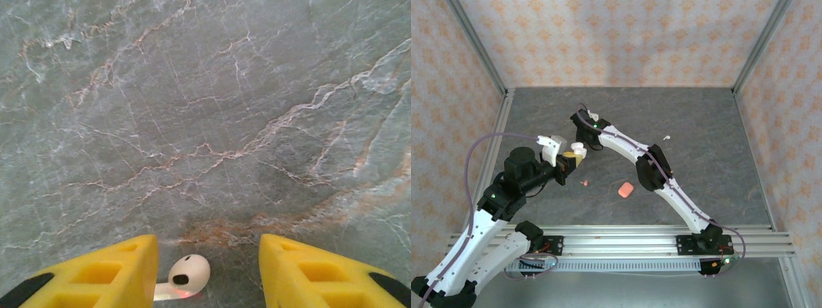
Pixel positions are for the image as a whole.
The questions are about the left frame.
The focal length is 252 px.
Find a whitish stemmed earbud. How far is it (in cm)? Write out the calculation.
Location: (187, 272)
Opposite edges: (170, 270), (195, 295)
Size in the image = √((195 - 170)² + (295 - 270)²) = 35 px
Real size ≈ 1.3 cm
Distance = focal length · real size / size in the image = 252 · 1.3 / 35 = 9.4 cm
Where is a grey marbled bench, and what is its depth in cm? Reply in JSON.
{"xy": [205, 96], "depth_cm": 10.5}
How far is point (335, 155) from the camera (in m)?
0.09
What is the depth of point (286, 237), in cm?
9.2
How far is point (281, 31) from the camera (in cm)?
9.8
